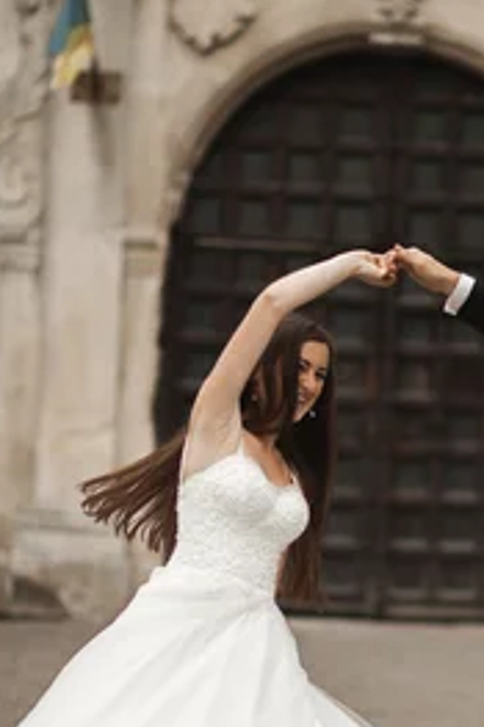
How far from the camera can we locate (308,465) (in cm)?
584

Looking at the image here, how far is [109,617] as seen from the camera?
45.9ft

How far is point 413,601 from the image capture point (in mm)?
14466

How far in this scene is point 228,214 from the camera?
14.6 metres

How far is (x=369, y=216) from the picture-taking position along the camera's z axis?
47.6ft

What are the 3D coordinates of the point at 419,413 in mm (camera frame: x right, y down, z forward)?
(1005, 282, 14553)

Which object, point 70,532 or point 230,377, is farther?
point 70,532

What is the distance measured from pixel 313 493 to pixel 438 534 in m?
8.74

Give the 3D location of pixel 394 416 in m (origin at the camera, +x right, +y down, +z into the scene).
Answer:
(0.86, 0.30, 14.53)

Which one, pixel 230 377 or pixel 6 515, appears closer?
pixel 230 377

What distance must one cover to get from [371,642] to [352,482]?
1.41 meters

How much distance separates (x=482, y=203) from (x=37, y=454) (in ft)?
9.44

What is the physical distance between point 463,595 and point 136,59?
351 centimetres

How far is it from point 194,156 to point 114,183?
481 millimetres

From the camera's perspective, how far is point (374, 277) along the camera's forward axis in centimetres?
553

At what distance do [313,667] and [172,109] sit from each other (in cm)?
357

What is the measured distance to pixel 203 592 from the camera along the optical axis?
18.3 ft

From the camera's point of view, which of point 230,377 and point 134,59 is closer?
point 230,377

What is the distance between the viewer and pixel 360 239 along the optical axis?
47.8 feet

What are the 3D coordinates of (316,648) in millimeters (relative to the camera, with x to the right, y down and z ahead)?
(381, 1455, 13056)

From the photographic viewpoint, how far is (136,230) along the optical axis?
1429 centimetres
